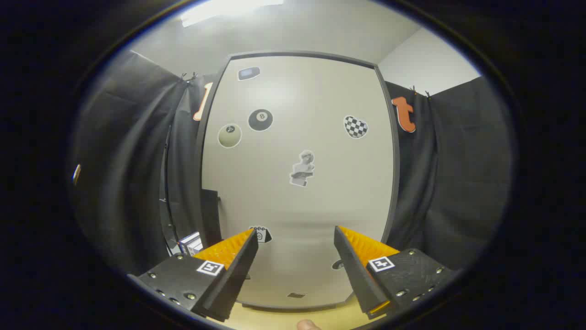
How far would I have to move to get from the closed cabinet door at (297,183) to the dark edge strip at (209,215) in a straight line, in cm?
15.1 cm
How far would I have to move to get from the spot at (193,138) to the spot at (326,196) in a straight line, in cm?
72.1 cm
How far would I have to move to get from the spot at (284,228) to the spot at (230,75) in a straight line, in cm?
34.9 cm
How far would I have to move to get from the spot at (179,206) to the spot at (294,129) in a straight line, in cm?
80.8 cm
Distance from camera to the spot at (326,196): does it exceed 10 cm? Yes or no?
yes
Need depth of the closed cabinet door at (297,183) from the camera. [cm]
22.9 cm
